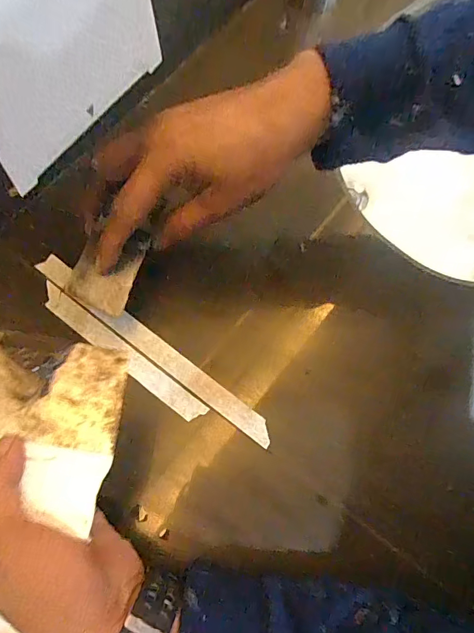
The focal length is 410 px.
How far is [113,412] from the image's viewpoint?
0.711 feet

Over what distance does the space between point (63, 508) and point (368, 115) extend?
0.987ft

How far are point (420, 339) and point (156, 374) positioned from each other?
0.23 metres

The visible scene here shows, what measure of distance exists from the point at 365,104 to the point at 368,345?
0.18 m

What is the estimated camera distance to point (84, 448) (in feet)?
0.68

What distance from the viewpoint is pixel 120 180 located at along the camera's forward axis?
0.30 m

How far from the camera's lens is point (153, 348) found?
329 millimetres

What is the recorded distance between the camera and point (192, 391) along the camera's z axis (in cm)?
31.5

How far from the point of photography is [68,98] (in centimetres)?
22.6

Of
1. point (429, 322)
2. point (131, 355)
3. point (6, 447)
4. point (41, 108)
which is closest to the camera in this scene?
point (6, 447)

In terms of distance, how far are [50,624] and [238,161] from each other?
282 mm

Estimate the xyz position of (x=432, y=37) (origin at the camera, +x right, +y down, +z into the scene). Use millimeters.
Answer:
(111, -152, 287)

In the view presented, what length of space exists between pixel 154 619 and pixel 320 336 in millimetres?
262

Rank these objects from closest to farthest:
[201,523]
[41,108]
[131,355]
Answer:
[41,108] → [201,523] → [131,355]

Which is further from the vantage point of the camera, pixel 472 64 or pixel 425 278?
pixel 425 278

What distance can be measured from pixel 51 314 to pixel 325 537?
0.917 feet

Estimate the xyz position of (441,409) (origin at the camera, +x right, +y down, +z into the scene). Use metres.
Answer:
(0.173, 0.086, 0.348)

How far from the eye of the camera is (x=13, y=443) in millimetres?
194

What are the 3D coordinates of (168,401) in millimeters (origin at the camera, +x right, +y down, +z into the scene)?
(-54, 71, 310)

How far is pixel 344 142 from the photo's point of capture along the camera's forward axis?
32.8 cm

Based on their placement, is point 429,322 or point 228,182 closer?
point 228,182

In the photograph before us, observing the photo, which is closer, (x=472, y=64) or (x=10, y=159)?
(x=10, y=159)

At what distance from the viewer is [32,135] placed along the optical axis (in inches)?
8.28
